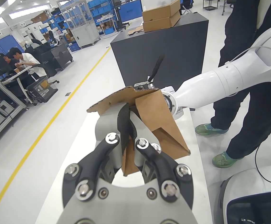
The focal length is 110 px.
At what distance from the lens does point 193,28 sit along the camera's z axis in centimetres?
78.2

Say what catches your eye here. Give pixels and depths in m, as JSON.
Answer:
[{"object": "carton", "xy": [160, 119], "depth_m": 0.121}]

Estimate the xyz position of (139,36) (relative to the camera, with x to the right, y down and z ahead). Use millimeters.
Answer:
(30, -578, 868)

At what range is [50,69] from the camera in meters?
3.421

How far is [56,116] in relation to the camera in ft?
6.361

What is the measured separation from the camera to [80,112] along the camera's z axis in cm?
185.6

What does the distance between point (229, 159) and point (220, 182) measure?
0.184 meters

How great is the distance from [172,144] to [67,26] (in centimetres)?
690.6

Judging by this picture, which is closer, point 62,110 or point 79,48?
point 62,110

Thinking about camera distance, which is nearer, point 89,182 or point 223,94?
point 89,182

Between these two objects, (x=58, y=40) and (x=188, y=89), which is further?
(x=58, y=40)

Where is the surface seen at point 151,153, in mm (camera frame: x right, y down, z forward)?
(11, 29, 80)

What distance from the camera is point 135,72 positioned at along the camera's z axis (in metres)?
1.093

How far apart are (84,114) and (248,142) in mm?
1883

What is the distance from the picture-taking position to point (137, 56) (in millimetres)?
978

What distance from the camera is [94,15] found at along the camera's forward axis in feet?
15.664

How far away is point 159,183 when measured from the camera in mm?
62

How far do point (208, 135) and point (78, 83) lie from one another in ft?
9.096
